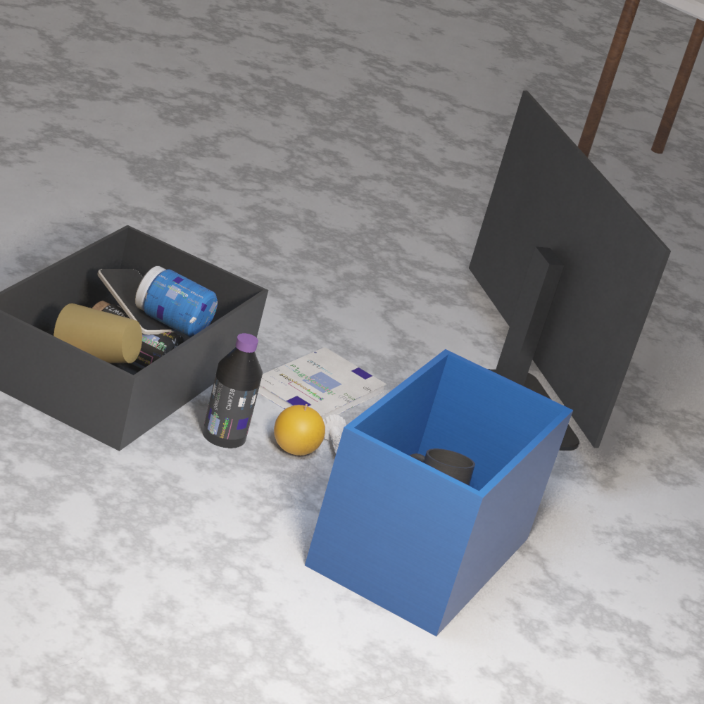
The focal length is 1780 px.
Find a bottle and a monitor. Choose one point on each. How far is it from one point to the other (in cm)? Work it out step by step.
Bottle: pixel (234, 395), depth ≈ 250.1 cm
Monitor: pixel (565, 271), depth ≈ 267.6 cm
Difference across the image ≈ 51.9 cm
Depth difference = 267.6 - 250.1 = 17.5 cm
Distance = √(difference across the image² + depth difference²) = √(51.9² + 17.5²) = 54.8 cm
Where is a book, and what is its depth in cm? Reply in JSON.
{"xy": [320, 384], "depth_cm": 273.5}
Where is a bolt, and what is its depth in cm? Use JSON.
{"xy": [334, 429], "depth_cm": 260.7}
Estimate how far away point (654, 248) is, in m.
2.44
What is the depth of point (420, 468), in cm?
220.7
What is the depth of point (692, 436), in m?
2.91
